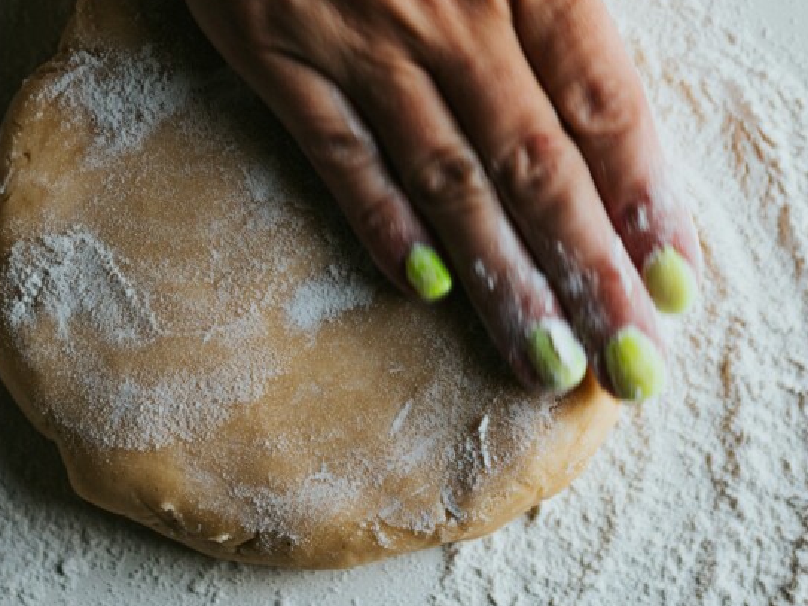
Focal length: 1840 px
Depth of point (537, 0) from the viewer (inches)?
Roughly 17.2 inches
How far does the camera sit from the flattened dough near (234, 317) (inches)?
Roughly 17.9 inches
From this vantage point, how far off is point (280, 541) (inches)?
Roughly 18.0 inches
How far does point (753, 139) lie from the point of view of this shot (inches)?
Roughly 19.1 inches
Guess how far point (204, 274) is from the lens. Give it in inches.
Roughly 18.0 inches
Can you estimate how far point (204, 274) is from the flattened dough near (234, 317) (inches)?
Roughly 0.5 inches
